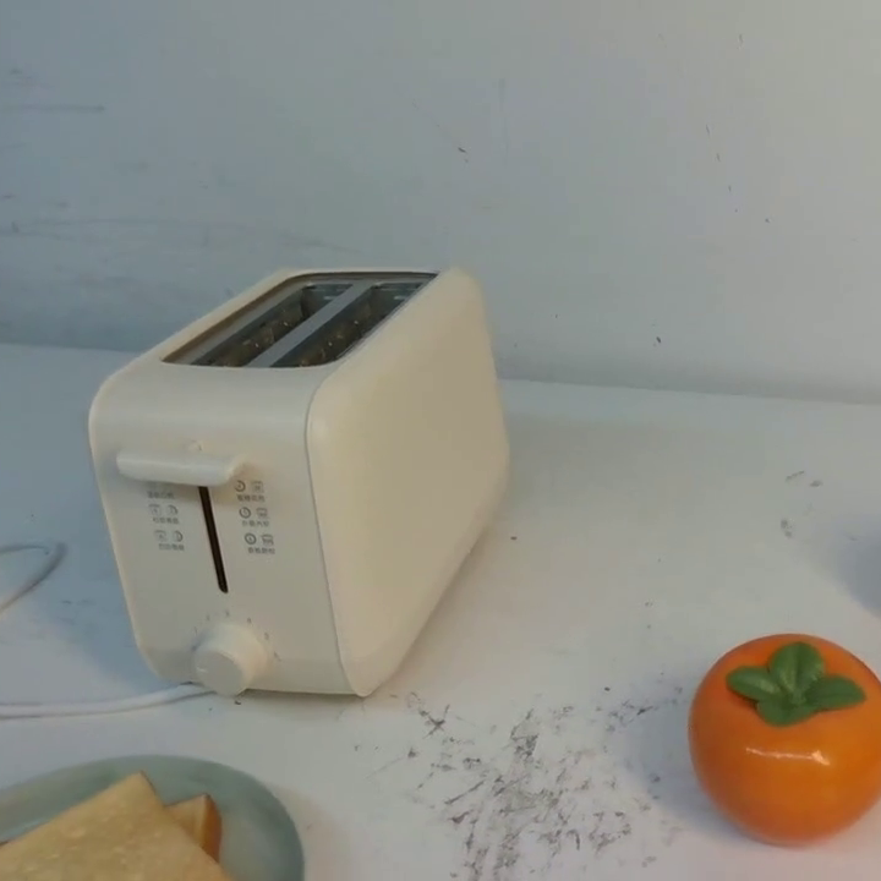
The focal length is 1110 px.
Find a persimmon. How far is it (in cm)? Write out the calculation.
Position in the image: (791, 705)
Edge pixels: (745, 642), (839, 830)
Span in the image = √((839 - 745)² + (830 - 642)²) = 210 px
Actual span ≈ 8.4 cm
Distance from the camera = focal length × actual span / span in the image = 1110 × 8.4 / 210 = 44.4 cm
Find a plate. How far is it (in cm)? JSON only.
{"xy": [36, 793], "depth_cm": 50.4}
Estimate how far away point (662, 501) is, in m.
0.72
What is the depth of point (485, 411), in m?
0.66
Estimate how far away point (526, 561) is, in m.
0.67
